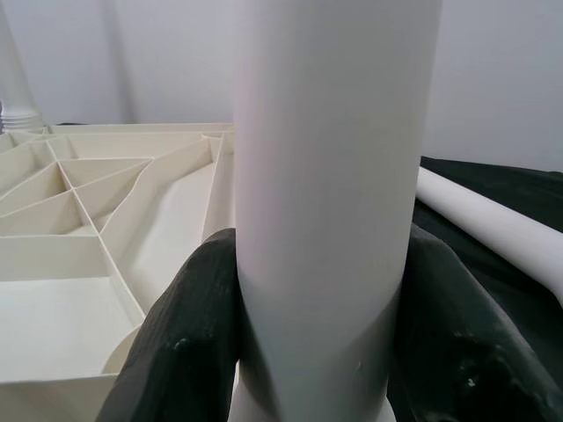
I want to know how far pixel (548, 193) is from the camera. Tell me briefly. 51.0cm from the camera.
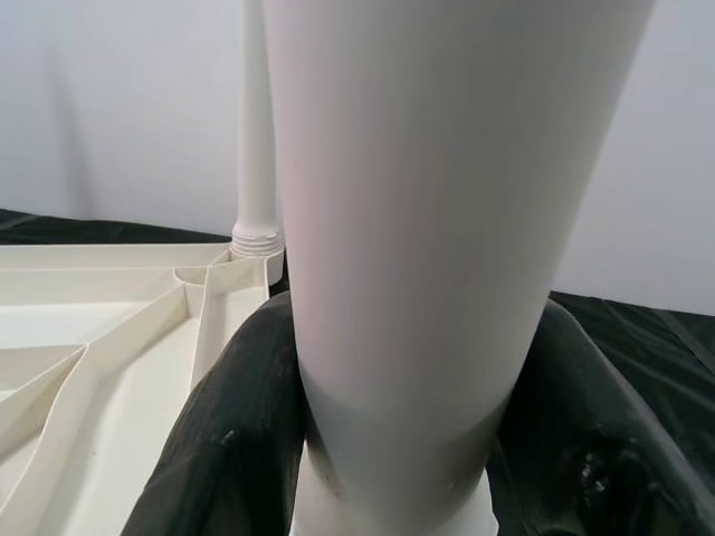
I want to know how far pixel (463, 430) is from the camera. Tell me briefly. 6.3cm from the camera.
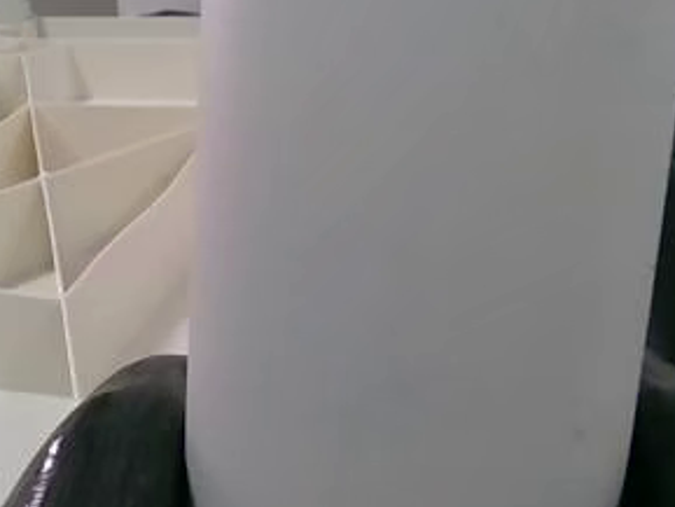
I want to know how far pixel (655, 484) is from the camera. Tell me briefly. 6.6cm from the camera.
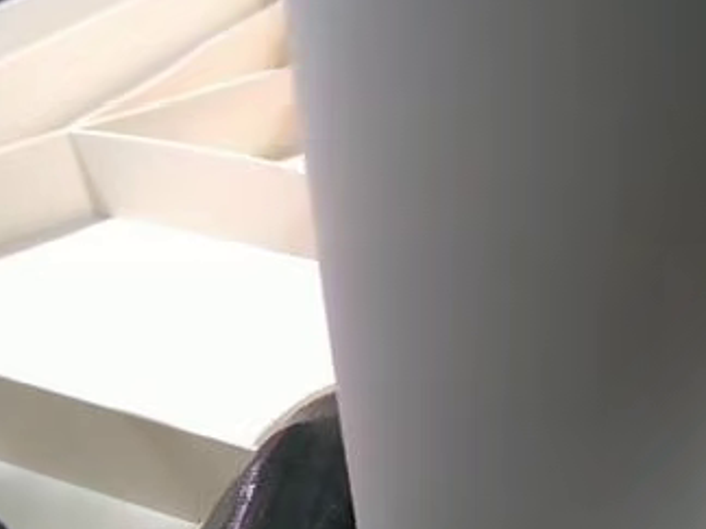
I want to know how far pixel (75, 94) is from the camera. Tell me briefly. 38.4cm from the camera.
